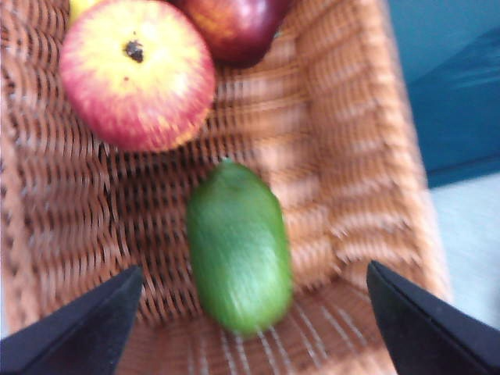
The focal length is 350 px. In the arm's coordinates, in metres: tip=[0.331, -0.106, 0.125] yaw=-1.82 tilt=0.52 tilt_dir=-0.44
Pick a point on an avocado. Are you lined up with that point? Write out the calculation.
Avocado: at (238, 248)
Where the gripper would land: (248, 265)
Gap right in the picture ≈ -0.004 m
Gap up in the picture ≈ 0.008 m
Picture right, in the arm's axes = (cos(yaw), sin(yaw)) = (cos(-1.82), sin(-1.82)) = (-0.247, -0.969)
Picture up, in the arm's axes = (-sin(yaw), cos(yaw)) = (0.969, -0.247)
Move = gap right × picture right + gap up × picture up = -0.004 × (-0.247, -0.969) + 0.008 × (0.969, -0.247) = (0.009, 0.002) m
New position = tip + move = (0.331, -0.106) + (0.009, 0.002) = (0.340, -0.104) m
Length of the move = √(0.009² + 0.002²) = 0.009 m
Lined up (within 0.02 m)? 0.009 < 0.02, so yes
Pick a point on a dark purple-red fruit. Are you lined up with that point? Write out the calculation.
Dark purple-red fruit: at (235, 26)
Where the gripper would land: (248, 265)
Gap right in the picture ≈ -0.006 m
Gap up in the picture ≈ 0.118 m
Picture right, in the arm's axes = (cos(yaw), sin(yaw)) = (cos(-1.82), sin(-1.82)) = (-0.247, -0.969)
Picture up, in the arm's axes = (-sin(yaw), cos(yaw)) = (0.969, -0.247)
Move = gap right × picture right + gap up × picture up = -0.006 × (-0.247, -0.969) + 0.118 × (0.969, -0.247) = (0.116, -0.023) m
New position = tip + move = (0.331, -0.106) + (0.116, -0.023) = (0.447, -0.129) m
Length of the move = √(0.116² + (-0.023)²) = 0.118 m
Lined up (within 0.02 m)? 0.118 ≥ 0.02, so no
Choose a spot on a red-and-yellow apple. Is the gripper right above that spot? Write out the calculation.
Red-and-yellow apple: at (137, 74)
Where the gripper would land: (248, 265)
Gap right in the picture ≈ -0.049 m
Gap up in the picture ≈ 0.082 m
Picture right, in the arm's axes = (cos(yaw), sin(yaw)) = (cos(-1.82), sin(-1.82)) = (-0.247, -0.969)
Picture up, in the arm's axes = (-sin(yaw), cos(yaw)) = (0.969, -0.247)
Move = gap right × picture right + gap up × picture up = -0.049 × (-0.247, -0.969) + 0.082 × (0.969, -0.247) = (0.092, 0.027) m
New position = tip + move = (0.331, -0.106) + (0.092, 0.027) = (0.423, -0.079) m
Length of the move = √(0.092² + 0.027²) = 0.096 m
Lined up (within 0.02 m)? 0.096 ≥ 0.02, so no
